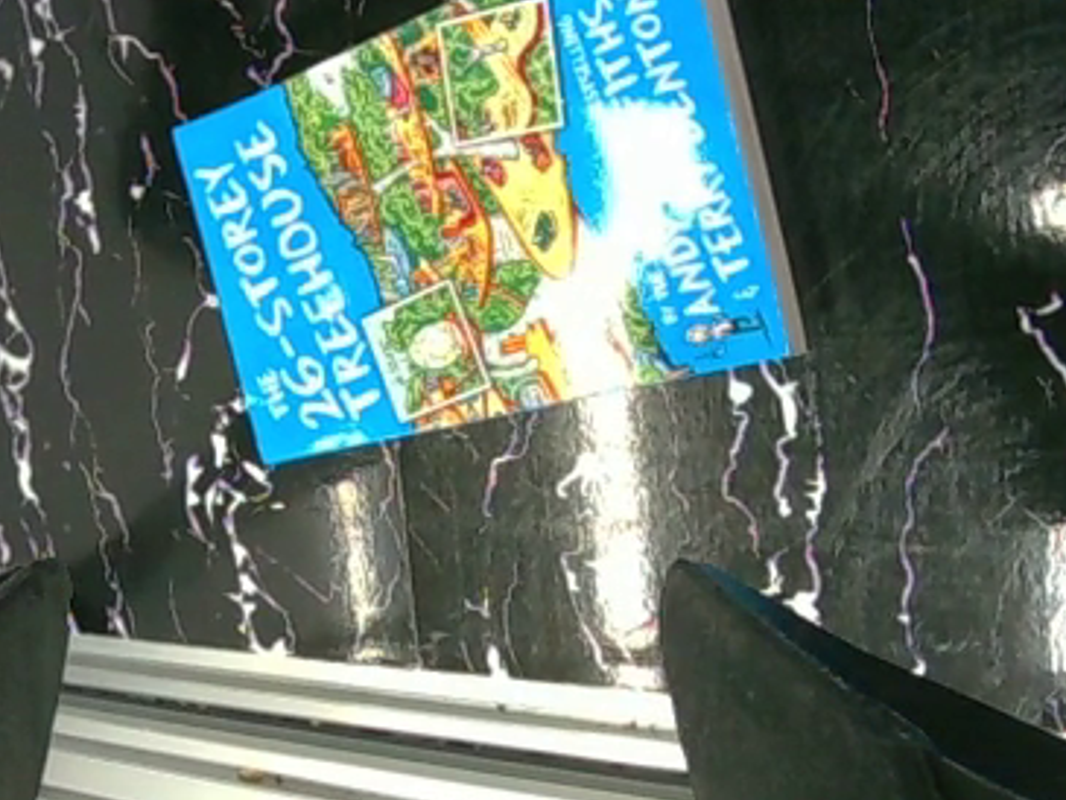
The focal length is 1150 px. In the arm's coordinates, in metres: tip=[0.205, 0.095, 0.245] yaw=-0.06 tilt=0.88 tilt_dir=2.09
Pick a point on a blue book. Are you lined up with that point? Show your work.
Blue book: at (500, 211)
Spot straight below the gripper: (801, 387)
Offset right in the image ~ -0.087 m
Offset up in the image ~ 0.053 m
Image right, in the arm's axes = (cos(yaw), sin(yaw)) = (cos(-0.06), sin(-0.06)) = (0.998, -0.060)
Image up, in the arm's axes = (-sin(yaw), cos(yaw)) = (0.060, 0.998)
Move = offset right * image right + offset up * image up = -0.087 * (0.998, -0.060) + 0.053 * (0.060, 0.998) = (-0.084, 0.058) m
Goal = tip + move = (0.205, 0.095) + (-0.084, 0.058) = (0.121, 0.153) m
Distance to move = sqrt((-0.084)**2 + 0.058**2) = 0.102 m
Lined up (within 0.02 m)? 0.102 >= 0.02, so no
